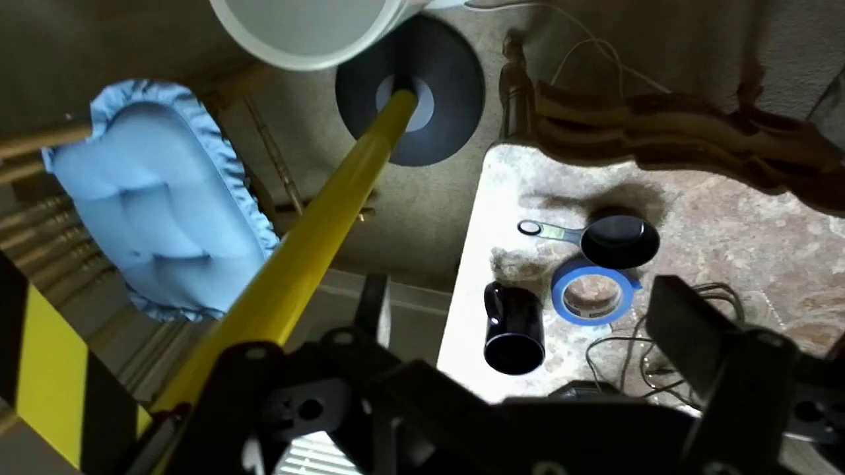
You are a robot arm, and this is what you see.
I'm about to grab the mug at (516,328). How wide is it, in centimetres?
Maybe 7.6 cm.
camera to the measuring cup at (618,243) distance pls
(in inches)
24.7 in, roughly.
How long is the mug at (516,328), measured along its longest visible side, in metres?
0.123 m, roughly.
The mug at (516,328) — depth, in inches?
Its depth is about 25.1 in.
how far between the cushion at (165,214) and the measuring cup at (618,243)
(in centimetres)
About 75.8 cm, straight-line.
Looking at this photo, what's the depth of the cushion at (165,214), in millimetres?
Somewhere near 869 mm.
